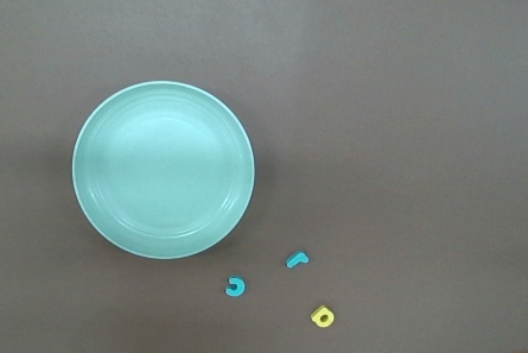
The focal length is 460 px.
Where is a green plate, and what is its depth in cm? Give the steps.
Position in the image: (163, 158)
Edge pixels: (72, 169), (254, 169)
Size in the image = 254 - 72 = 182 px
True size ≈ 19.7 cm
Distance from the camera = focal length · true size / size in the image = 460 · 19.7 / 182 = 49.8 cm
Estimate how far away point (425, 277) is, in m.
0.584
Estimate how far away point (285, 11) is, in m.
0.486
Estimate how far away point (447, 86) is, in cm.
51.6
